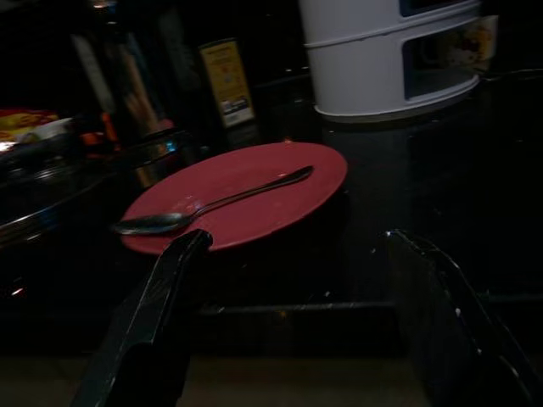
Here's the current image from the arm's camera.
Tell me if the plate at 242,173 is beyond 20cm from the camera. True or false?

true

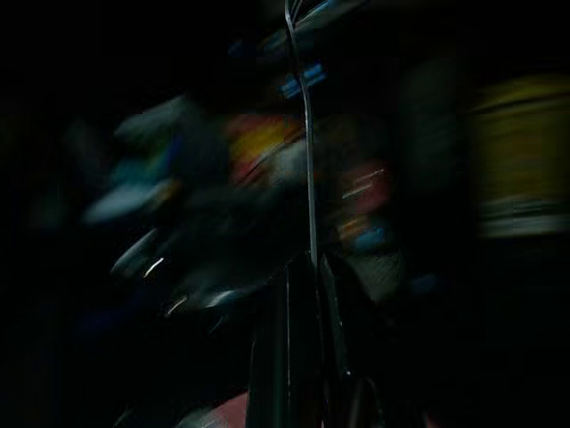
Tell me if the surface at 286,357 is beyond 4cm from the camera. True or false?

true

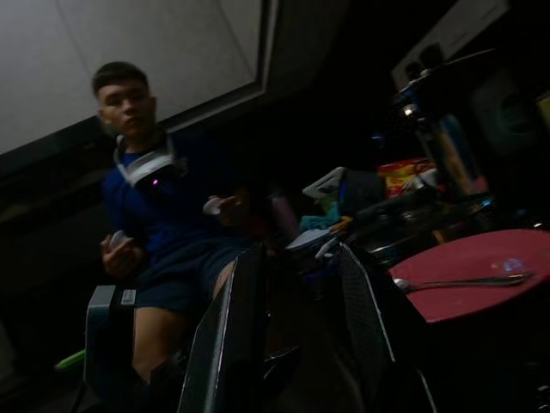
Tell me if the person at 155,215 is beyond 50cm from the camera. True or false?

true

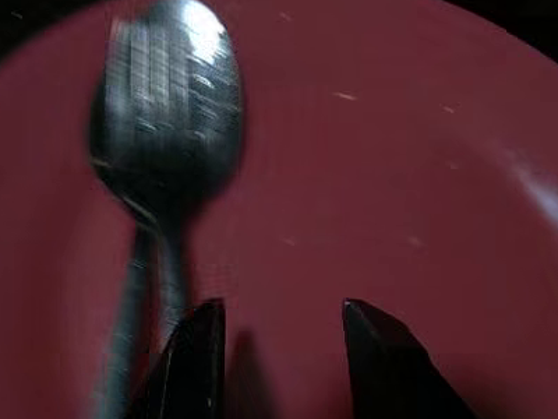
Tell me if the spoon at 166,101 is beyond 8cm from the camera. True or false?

true

